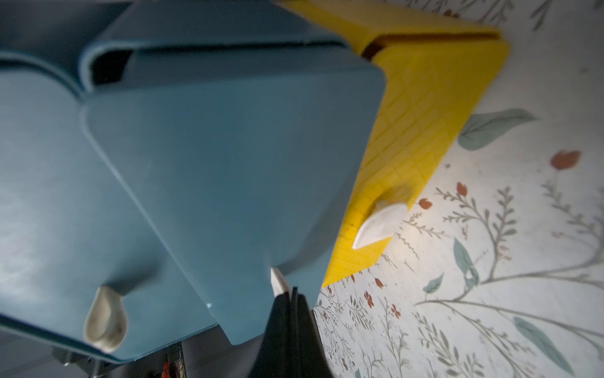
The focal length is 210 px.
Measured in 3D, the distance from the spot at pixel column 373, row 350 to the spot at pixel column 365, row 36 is 12.4 in.
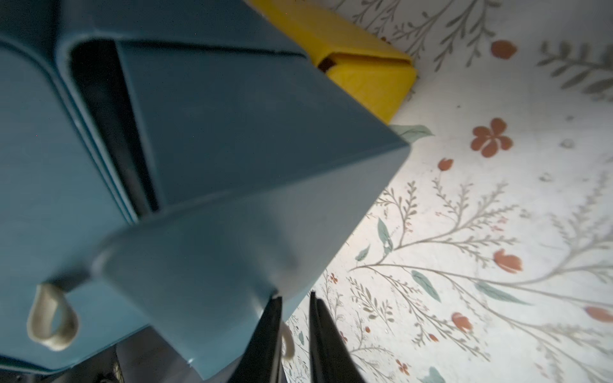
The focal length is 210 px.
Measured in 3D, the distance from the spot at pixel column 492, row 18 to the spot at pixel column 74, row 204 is 7.0 in.
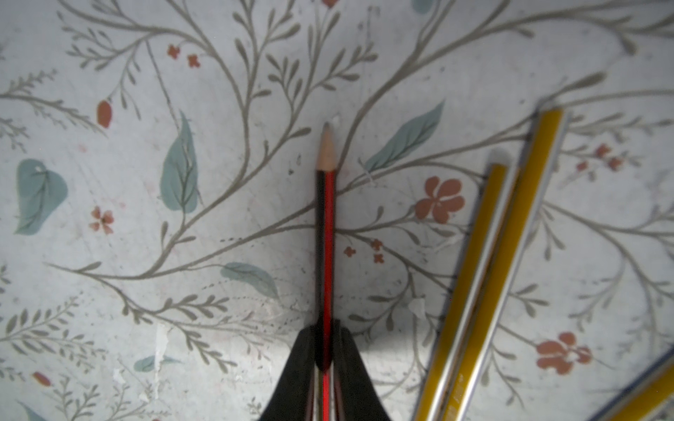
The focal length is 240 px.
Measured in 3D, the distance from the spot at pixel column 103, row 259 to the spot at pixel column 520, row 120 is 6.2 in.
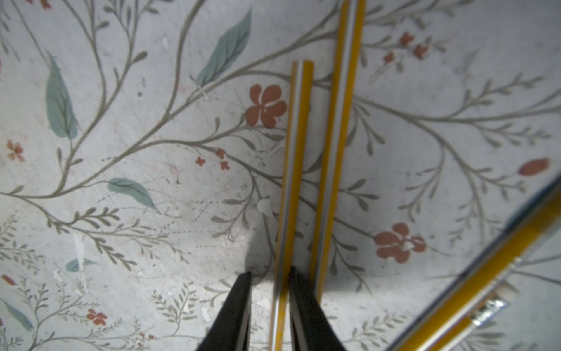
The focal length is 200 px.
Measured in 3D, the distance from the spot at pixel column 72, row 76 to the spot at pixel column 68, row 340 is 6.7 in.
